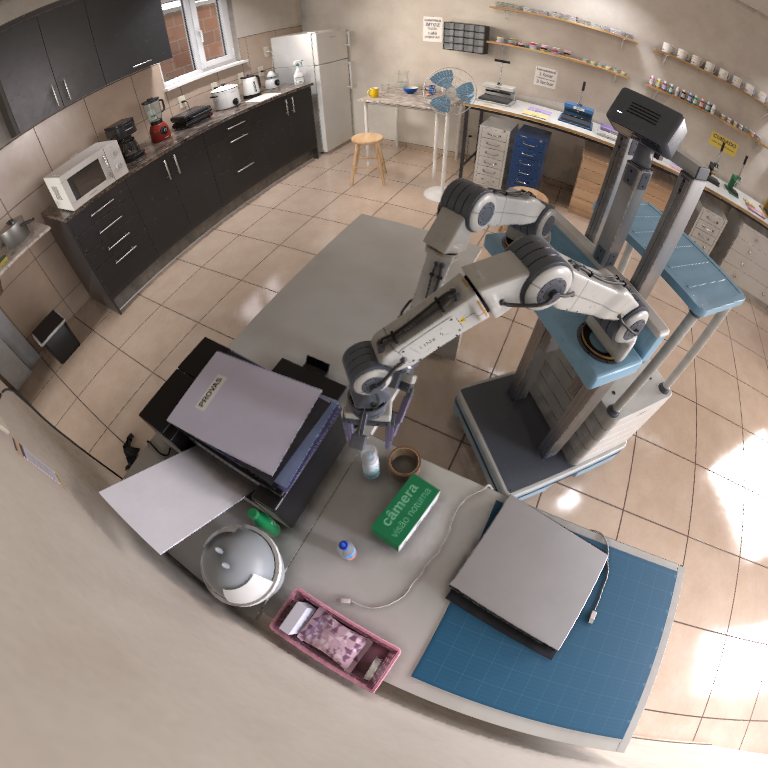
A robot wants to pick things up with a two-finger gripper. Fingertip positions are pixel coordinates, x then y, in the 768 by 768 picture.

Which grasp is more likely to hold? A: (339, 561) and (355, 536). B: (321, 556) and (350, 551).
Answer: A

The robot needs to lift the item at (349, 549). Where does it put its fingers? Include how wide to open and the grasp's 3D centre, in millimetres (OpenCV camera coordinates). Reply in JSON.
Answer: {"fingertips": [[335, 557], [353, 536]], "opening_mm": 57, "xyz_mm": [-80, 332, 729]}

